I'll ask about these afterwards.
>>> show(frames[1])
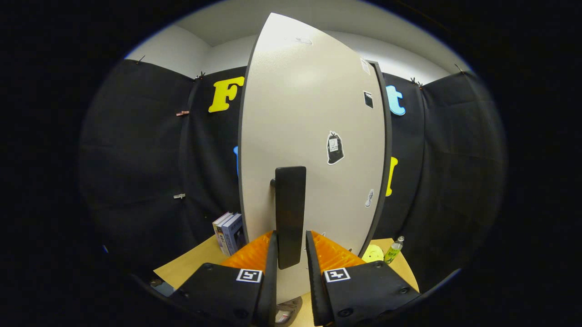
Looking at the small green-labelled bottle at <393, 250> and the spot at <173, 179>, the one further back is the spot at <173, 179>.
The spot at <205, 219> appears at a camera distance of 958 mm.
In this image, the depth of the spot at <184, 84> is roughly 791 mm.
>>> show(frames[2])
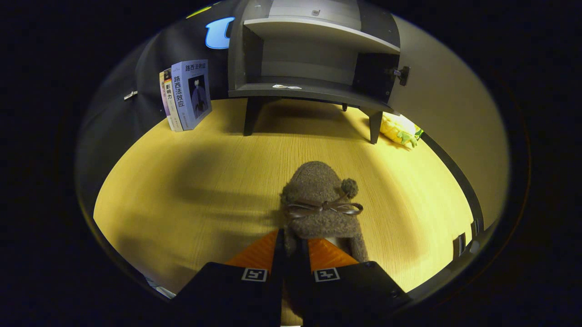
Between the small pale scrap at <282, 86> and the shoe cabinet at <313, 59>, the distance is 317 mm.
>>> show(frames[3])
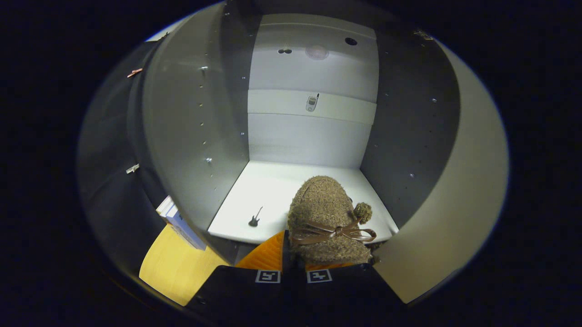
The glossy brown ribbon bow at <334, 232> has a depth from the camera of 110 mm.
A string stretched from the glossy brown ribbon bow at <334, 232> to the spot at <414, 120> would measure 257 mm.
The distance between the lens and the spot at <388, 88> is 255 mm.
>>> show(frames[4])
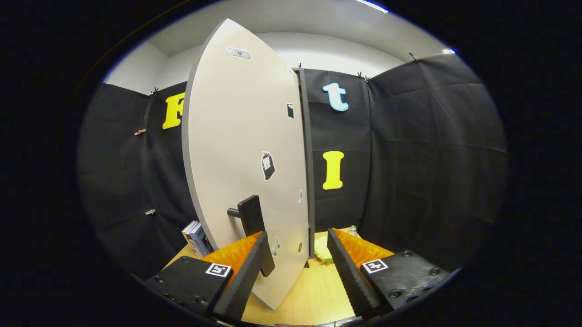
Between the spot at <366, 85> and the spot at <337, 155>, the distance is 807 mm.
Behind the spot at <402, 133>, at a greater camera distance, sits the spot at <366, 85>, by 195 mm.
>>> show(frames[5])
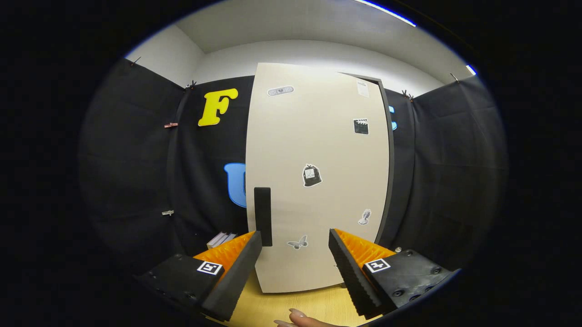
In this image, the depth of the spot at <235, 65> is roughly 929 mm.
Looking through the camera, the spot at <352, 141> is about 343 mm away.
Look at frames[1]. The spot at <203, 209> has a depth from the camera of 934 mm.
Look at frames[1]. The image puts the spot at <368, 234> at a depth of 383 mm.
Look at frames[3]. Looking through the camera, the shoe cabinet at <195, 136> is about 170 mm away.
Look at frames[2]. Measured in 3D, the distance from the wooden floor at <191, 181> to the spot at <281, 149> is 191 mm.
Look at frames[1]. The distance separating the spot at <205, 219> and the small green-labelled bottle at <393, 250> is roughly 1256 mm.
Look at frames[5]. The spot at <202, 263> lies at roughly 65 mm from the camera.
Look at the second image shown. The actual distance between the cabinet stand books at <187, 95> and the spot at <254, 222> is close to 420 mm.
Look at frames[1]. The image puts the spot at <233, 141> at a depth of 904 mm.
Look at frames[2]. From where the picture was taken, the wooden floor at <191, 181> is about 220 mm away.
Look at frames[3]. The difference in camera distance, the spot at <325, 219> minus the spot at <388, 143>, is -157 mm.
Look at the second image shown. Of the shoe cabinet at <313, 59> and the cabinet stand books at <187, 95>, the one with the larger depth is the shoe cabinet.
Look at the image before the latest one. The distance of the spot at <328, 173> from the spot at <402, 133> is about 660 mm.
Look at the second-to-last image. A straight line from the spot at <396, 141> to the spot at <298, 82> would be 861 mm long.
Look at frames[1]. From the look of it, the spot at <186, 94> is 846 mm from the camera.
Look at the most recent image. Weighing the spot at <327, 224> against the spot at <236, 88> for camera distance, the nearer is the spot at <327, 224>.
